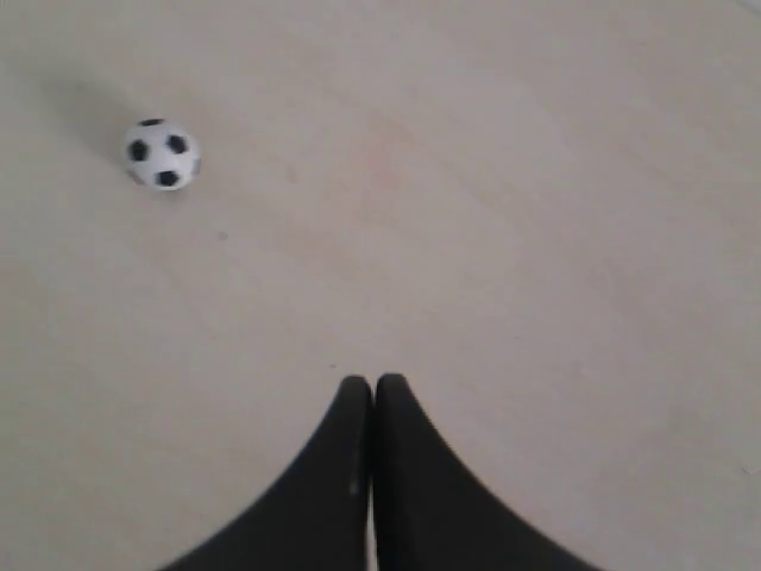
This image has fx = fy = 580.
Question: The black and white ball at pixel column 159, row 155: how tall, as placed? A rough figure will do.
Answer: approximately 4 centimeters

